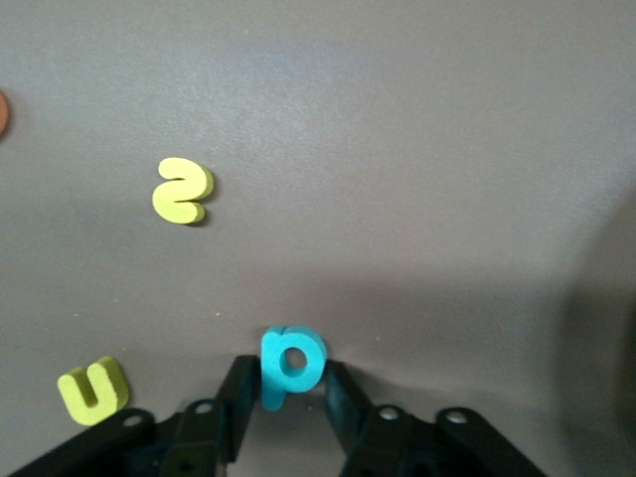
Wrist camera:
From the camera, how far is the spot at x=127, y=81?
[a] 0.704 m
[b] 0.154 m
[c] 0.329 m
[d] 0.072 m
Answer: [b]
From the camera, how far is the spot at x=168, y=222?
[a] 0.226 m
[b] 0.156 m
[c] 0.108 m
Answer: [b]
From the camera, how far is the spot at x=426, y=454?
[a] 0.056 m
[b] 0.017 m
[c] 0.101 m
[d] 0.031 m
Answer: [c]
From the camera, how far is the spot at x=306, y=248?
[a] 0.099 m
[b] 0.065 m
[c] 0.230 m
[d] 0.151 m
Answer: [d]
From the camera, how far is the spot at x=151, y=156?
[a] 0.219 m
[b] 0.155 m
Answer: [b]
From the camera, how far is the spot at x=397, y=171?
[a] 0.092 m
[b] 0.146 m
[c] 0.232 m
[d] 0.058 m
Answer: [b]
